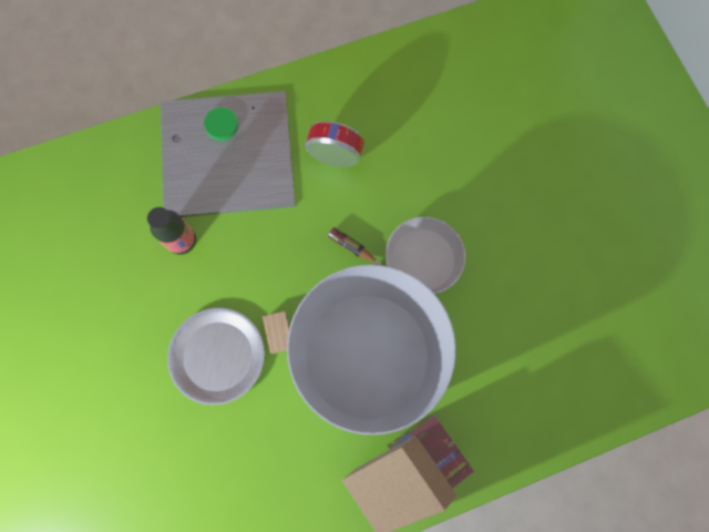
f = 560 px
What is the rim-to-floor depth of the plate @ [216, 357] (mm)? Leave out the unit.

11

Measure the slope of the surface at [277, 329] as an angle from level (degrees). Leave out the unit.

0

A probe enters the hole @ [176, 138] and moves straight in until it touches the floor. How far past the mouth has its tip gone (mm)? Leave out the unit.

6

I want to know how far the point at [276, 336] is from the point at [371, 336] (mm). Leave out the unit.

137

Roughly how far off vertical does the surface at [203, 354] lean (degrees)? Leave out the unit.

90

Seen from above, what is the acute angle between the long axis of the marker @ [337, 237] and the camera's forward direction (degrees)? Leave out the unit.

60

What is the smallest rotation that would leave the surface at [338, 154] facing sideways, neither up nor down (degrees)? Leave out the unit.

0

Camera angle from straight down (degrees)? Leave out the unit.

14

